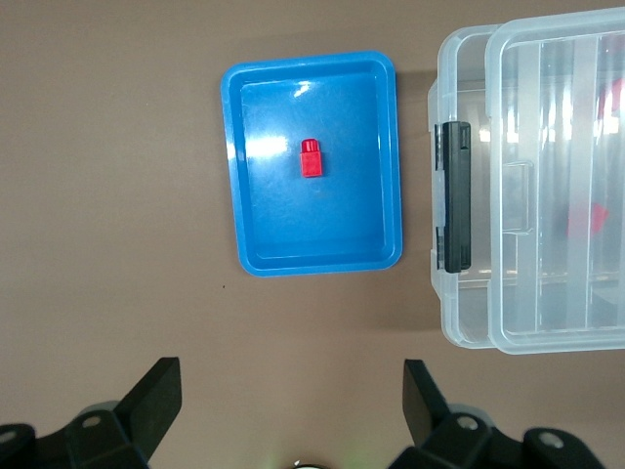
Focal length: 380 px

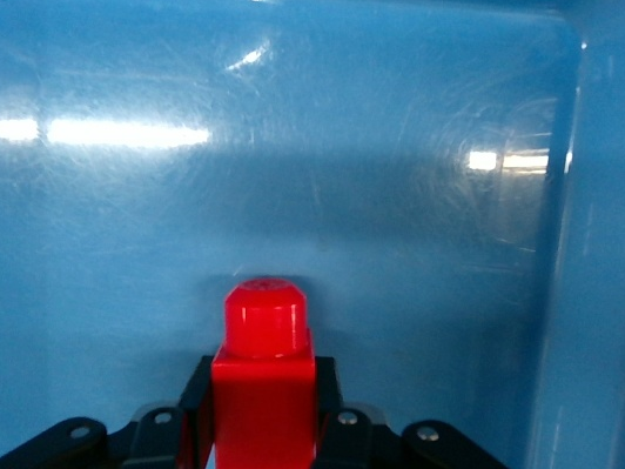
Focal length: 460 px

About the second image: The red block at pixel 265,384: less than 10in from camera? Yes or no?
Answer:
yes
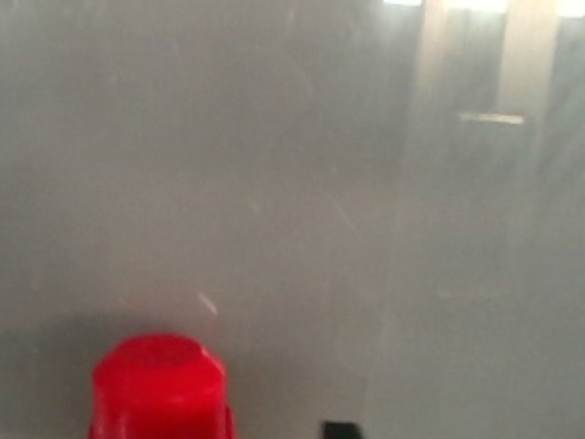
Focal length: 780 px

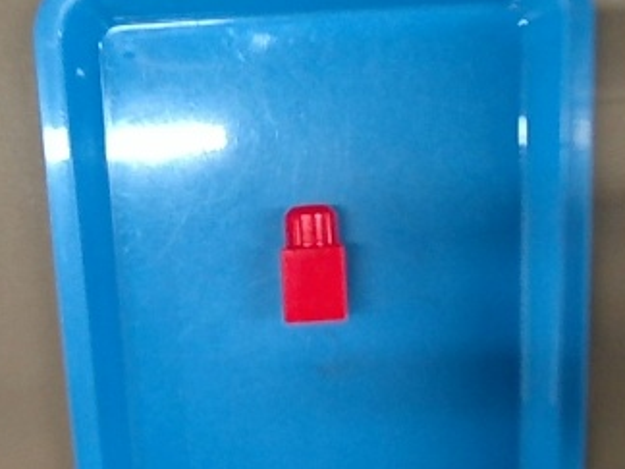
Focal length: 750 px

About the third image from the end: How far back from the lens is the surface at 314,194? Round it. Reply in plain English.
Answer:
I'd say 6in.
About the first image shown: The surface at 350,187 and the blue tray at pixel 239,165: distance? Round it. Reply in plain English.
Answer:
That's roughly 7in.
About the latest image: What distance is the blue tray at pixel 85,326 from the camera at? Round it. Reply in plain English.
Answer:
15in.
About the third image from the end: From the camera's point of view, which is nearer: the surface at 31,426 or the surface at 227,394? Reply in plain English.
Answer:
The surface at 227,394.
